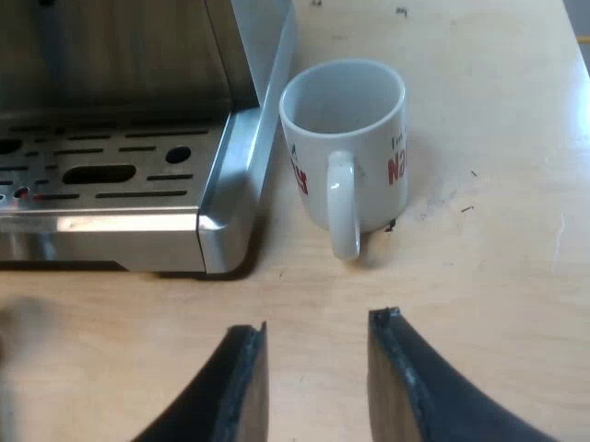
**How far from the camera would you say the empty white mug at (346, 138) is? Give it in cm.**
approx. 33.6 cm

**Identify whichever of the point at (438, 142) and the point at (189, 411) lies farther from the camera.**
the point at (438, 142)

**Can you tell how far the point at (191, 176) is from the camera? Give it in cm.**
approx. 39.2 cm

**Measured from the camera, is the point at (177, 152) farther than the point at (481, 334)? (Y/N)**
Y

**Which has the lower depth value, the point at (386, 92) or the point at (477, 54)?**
the point at (386, 92)

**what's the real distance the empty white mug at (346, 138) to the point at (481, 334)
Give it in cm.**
approx. 14.3 cm

